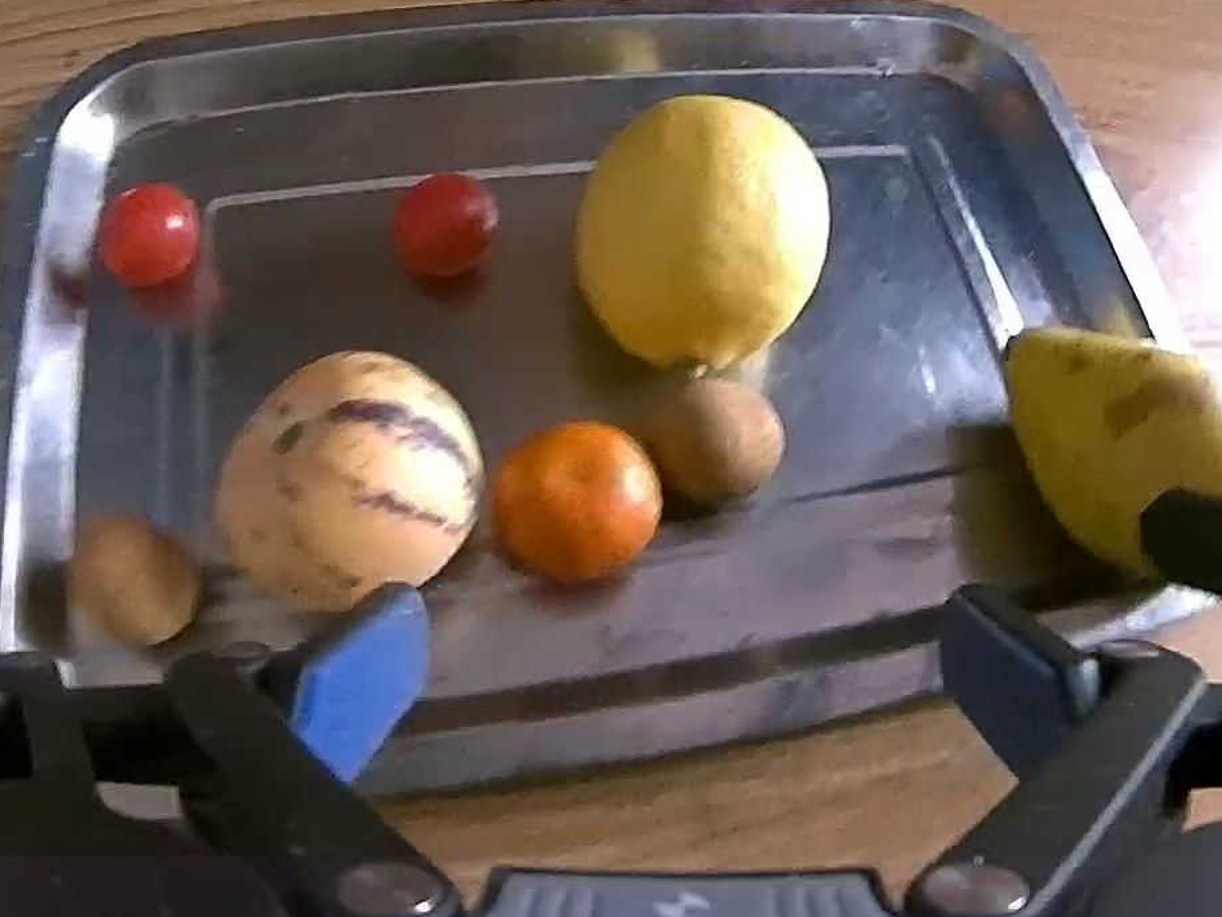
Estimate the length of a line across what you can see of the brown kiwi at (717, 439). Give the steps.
True size ~ 2.8 cm
Opposite edges: (683, 383), (750, 495)
Apparent size = sqrt((750 - 683)**2 + (495 - 383)**2) = 131 px
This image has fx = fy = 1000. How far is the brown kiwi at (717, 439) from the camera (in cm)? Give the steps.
Distance from the camera = focal length * true size / apparent size = 1000 * 2.8 / 131 = 21.4 cm
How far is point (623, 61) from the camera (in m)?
0.281
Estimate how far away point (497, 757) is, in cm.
17.6
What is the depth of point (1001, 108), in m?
0.298
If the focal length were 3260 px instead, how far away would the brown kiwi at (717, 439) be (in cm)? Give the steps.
Distance from the camera = focal length * true size / apparent size = 3260 * 2.8 / 131 = 69.7 cm
